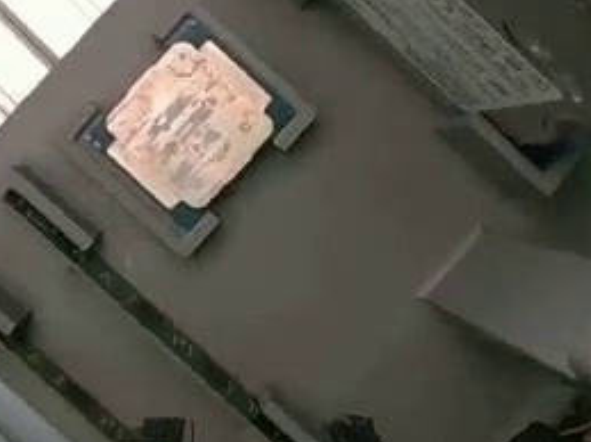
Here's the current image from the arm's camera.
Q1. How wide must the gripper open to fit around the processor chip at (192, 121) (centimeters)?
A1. About 4.9 centimeters

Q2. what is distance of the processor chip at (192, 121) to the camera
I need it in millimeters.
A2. About 286 millimeters

